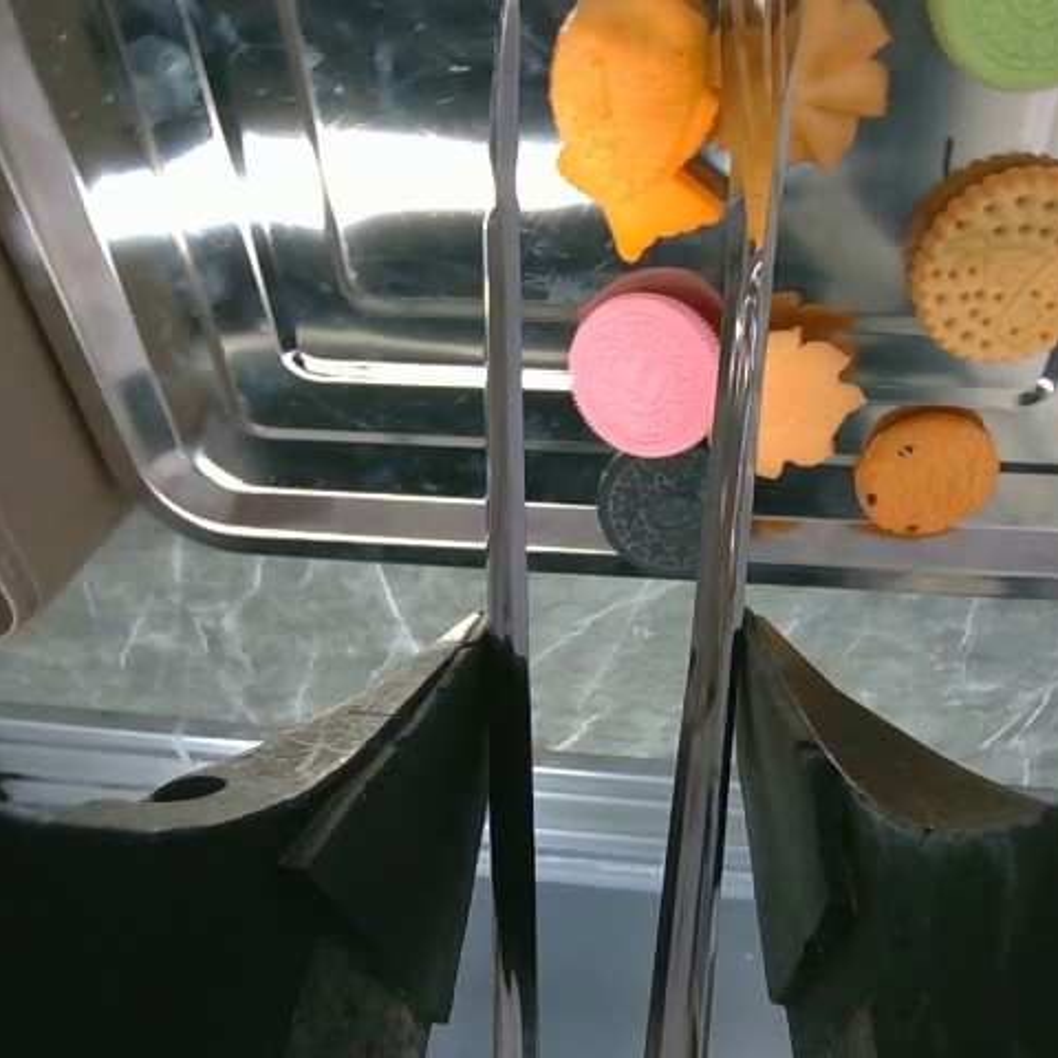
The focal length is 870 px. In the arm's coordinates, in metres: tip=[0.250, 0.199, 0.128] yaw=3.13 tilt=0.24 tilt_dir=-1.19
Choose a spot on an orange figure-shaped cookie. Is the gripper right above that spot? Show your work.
Orange figure-shaped cookie: pixel (633, 98)
Spot straight below the gripper: (666, 363)
Gap right in the picture: about -0.008 m
Gap up in the picture: about 0.065 m
Picture right, in the arm's axes = (cos(yaw), sin(yaw)) = (cos(3.13), sin(3.13)) = (-1.000, 0.012)
Picture up, in the arm's axes = (-sin(yaw), cos(yaw)) = (-0.012, -1.000)
Move = gap right * picture right + gap up * picture up = -0.008 * (-1.000, 0.012) + 0.065 * (-0.012, -1.000) = (0.007, -0.065) m
New position = tip + move = (0.250, 0.199) + (0.007, -0.065) = (0.257, 0.134) m
Distance to move = sqrt(0.007^2 + (-0.065)^2) = 0.065 m
Lined up (within 0.02 m)? 0.065 >= 0.02, so no
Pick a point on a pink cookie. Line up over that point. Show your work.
Pink cookie: pixel (642, 358)
Spot straight below the gripper: (666, 363)
Gap right in the picture: about -0.007 m
Gap up in the picture: about 0.000 m
Picture right, in the arm's axes = (cos(yaw), sin(yaw)) = (cos(3.13), sin(3.13)) = (-1.000, 0.012)
Picture up, in the arm's axes = (-sin(yaw), cos(yaw)) = (-0.012, -1.000)
Move = gap right * picture right + gap up * picture up = -0.007 * (-1.000, 0.012) + 0.000 * (-0.012, -1.000) = (0.007, 0.000) m
New position = tip + move = (0.250, 0.199) + (0.007, 0.000) = (0.257, 0.199) m
Distance to move = sqrt(0.007^2 + 0.000^2) = 0.007 m
Lined up to begin with (within 0.02 m)? 0.007 < 0.02, so yes
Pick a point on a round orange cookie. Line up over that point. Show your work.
Round orange cookie: pixel (926, 468)
Spot straight below the gripper: (666, 363)
Gap right in the picture: about 0.075 m
Gap up in the picture: about -0.034 m
Picture right, in the arm's axes = (cos(yaw), sin(yaw)) = (cos(3.13), sin(3.13)) = (-1.000, 0.012)
Picture up, in the arm's axes = (-sin(yaw), cos(yaw)) = (-0.012, -1.000)
Move = gap right * picture right + gap up * picture up = 0.075 * (-1.000, 0.012) + (-0.034) * (-0.012, -1.000) = (-0.075, 0.035) m
New position = tip + move = (0.250, 0.199) + (-0.075, 0.035) = (0.175, 0.234) m
Distance to move = sqrt((-0.075)^2 + 0.035^2) = 0.083 m
Lined up to begin with (within 0.02 m)? 0.083 >= 0.02, so no
